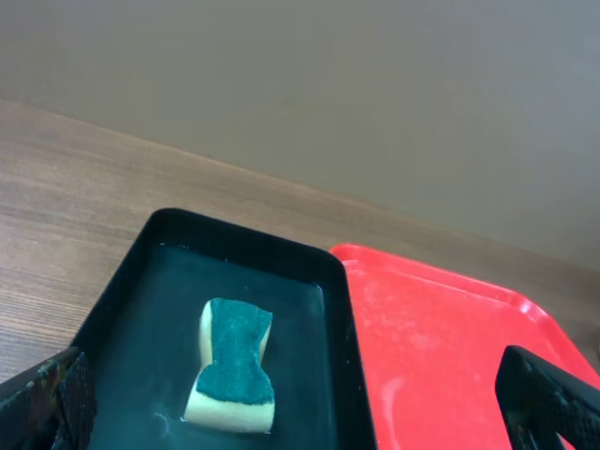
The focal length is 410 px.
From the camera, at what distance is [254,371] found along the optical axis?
265mm

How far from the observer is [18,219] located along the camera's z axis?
354 mm

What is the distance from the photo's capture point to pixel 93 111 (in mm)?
556

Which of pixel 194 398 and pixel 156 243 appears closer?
pixel 194 398

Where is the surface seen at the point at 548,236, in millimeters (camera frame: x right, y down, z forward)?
(431, 21, 705)

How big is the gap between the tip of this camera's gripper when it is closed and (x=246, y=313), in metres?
0.22

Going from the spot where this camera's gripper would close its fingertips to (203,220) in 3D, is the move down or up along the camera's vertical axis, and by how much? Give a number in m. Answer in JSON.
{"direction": "up", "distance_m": 0.038}

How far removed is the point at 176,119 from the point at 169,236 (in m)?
0.25

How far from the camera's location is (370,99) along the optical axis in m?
0.57

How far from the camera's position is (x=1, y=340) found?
0.25 m

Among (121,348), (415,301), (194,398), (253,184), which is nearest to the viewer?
(194,398)

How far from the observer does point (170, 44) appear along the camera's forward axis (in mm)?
516

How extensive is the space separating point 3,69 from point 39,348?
1.460 ft

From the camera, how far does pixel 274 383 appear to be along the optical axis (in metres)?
0.30

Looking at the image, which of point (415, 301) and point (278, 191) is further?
point (278, 191)

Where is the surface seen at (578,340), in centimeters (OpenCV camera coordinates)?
(34.8, 14.5, 50.6)

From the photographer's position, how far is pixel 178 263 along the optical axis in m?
0.37

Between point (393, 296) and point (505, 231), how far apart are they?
14.16 inches

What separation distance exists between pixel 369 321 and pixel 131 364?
0.723 feet

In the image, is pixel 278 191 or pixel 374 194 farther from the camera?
pixel 374 194

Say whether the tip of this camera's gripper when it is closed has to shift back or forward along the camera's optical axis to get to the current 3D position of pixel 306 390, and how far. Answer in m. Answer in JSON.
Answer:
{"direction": "forward", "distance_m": 0.205}

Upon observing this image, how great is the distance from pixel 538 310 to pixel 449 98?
30.6cm

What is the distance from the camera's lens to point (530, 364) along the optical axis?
83mm

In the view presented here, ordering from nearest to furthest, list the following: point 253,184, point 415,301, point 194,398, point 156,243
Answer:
point 194,398, point 156,243, point 415,301, point 253,184

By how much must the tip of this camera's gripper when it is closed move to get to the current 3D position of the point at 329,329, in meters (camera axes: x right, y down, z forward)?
(0.028, 0.059, 0.265)

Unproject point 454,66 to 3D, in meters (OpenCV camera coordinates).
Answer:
(0.209, -0.214, 0.548)

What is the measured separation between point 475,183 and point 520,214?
0.358ft
